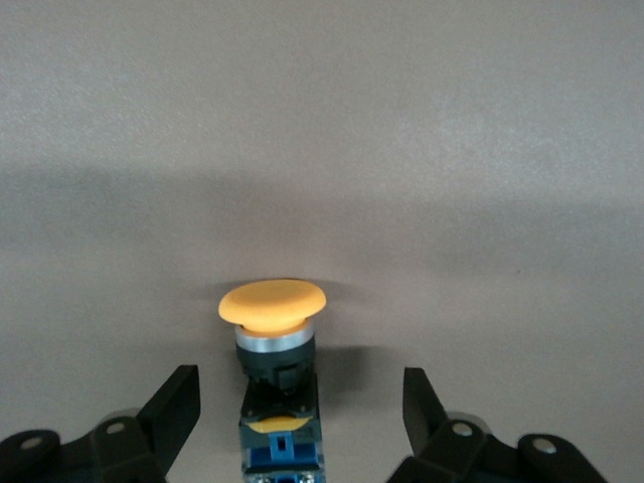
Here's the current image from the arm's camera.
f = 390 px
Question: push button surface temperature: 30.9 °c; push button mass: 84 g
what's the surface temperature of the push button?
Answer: 30.9 °c

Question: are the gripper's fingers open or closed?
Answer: they're open, with a wide gap between them.

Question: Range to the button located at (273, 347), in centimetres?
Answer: around 13.5 centimetres

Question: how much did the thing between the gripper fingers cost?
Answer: i can't tell its price from a photo.

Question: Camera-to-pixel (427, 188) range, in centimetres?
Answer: around 15.4 centimetres

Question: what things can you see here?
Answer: a yellow mushroom-head push button, two black gripper fingers and a plain grey surface

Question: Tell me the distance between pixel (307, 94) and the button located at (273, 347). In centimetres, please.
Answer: around 9.3 centimetres

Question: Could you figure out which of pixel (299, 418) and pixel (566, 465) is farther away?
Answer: pixel (299, 418)

